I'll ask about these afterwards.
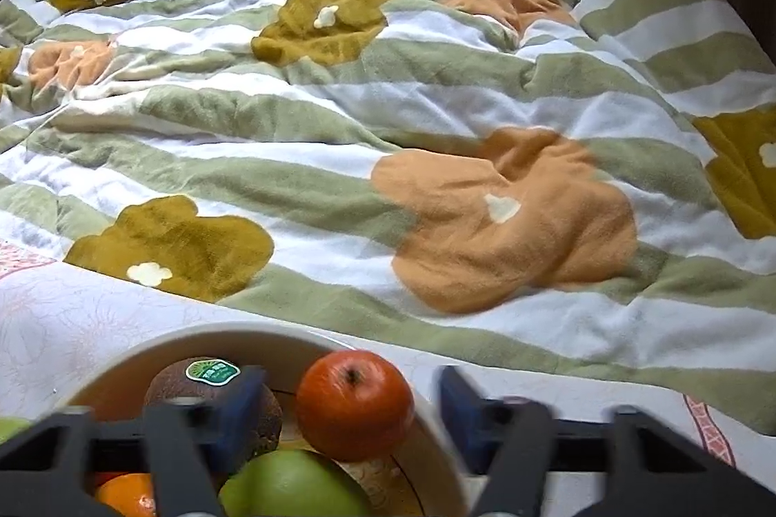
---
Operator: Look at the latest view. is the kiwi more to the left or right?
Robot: left
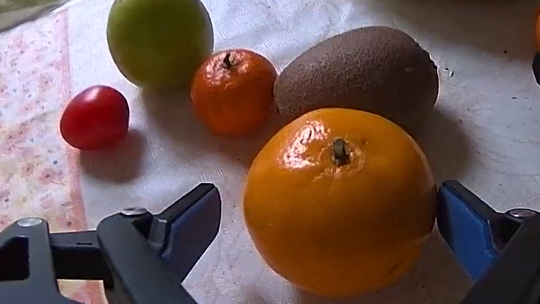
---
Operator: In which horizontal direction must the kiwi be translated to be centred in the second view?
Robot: left
